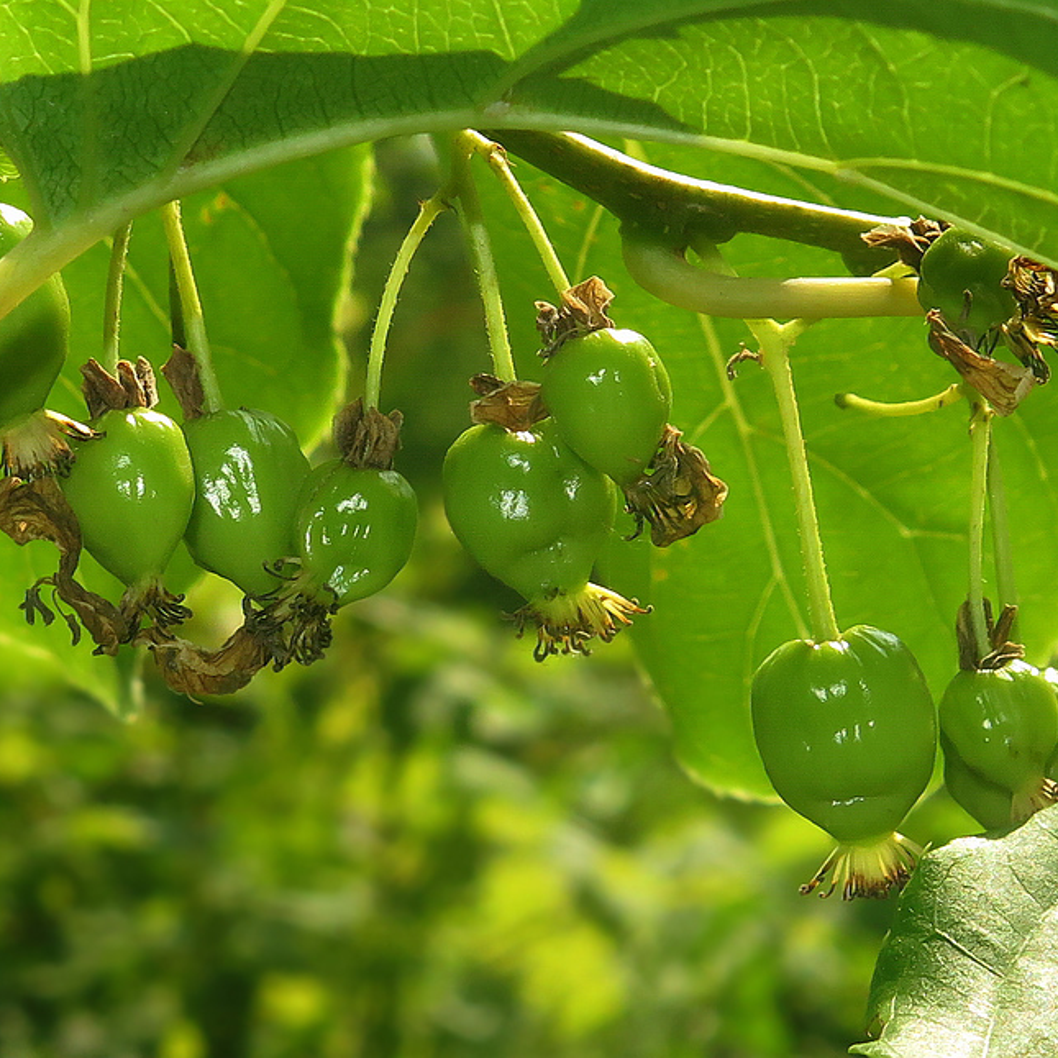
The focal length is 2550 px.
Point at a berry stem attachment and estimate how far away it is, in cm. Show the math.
Location: (801, 468)
Edge pixels: (773, 322), (825, 640)
Apparent size = √((825 − 773)² + (640 − 322)²) = 322 px
Real size ≈ 3.0 cm
Distance from the camera = focal length × real size / apparent size = 2550 × 3.0 / 322 = 23.8 cm
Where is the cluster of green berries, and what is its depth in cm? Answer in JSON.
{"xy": [159, 476], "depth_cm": 21.7}
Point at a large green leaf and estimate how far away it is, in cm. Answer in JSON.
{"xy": [852, 481], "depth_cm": 28.2}
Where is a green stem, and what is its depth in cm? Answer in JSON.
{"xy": [796, 292], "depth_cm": 21.6}
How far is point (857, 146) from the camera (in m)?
0.198
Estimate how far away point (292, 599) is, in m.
0.223
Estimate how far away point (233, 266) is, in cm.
28.4
